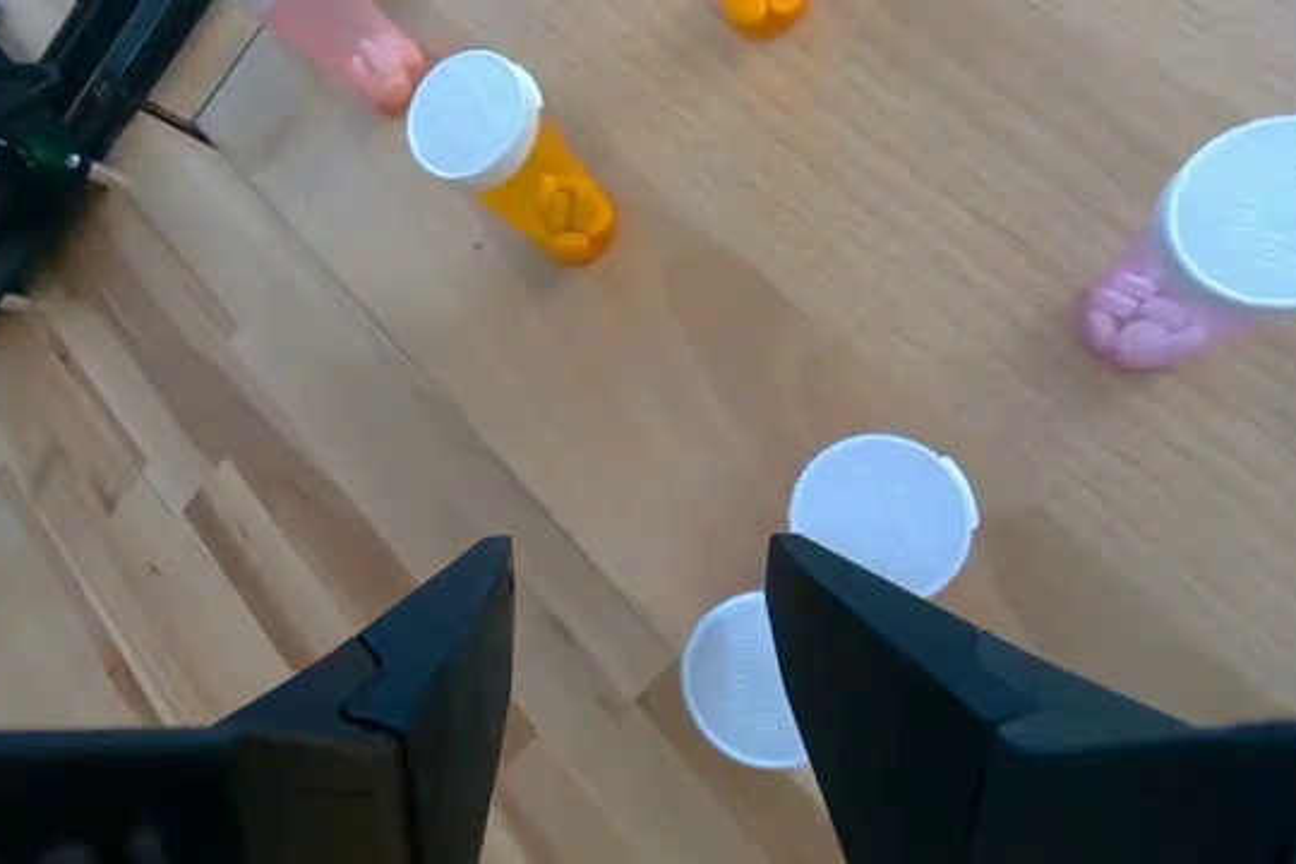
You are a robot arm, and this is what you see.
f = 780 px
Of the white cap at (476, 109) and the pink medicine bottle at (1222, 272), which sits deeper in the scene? The white cap is further.
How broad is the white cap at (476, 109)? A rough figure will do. Roughly 0.03 metres.
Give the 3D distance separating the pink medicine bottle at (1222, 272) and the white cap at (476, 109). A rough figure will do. Around 0.12 metres, point to point.
